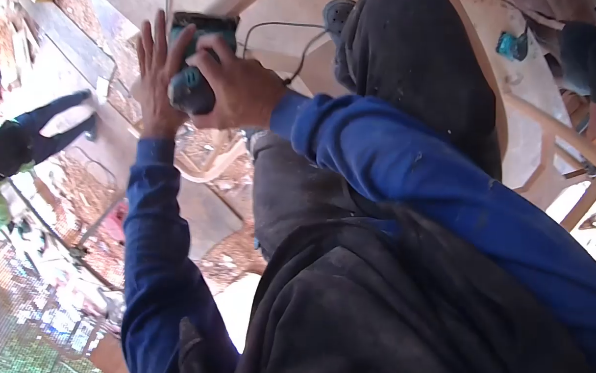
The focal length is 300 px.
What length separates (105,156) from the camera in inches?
81.44

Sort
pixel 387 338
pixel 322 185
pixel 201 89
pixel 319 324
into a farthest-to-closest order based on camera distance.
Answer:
pixel 322 185 → pixel 201 89 → pixel 319 324 → pixel 387 338

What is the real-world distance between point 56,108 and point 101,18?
81.4cm

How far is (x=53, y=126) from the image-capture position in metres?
2.008

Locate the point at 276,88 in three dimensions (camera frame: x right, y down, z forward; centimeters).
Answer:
(-2.9, -12.6, 37.5)

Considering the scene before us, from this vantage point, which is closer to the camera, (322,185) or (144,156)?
(144,156)

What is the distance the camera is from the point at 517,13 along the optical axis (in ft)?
2.759

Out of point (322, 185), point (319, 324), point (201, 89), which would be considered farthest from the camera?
point (322, 185)

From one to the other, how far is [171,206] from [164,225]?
3.1cm

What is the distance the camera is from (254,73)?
344mm

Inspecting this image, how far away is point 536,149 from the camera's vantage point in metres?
1.129

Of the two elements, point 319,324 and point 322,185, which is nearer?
point 319,324

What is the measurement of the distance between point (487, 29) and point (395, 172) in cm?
107.0

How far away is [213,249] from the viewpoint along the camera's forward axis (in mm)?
2601

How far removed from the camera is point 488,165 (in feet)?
0.990

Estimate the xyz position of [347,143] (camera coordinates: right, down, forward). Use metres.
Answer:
(0.052, -0.045, 0.310)

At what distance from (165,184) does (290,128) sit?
179 millimetres

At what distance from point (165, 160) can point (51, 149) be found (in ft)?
6.882

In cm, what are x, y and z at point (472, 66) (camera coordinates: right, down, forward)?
(18.0, -12.1, 25.5)

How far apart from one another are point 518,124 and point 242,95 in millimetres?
1397

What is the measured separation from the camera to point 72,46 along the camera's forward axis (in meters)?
1.665

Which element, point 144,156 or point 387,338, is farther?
point 144,156

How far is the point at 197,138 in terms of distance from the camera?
2071 mm
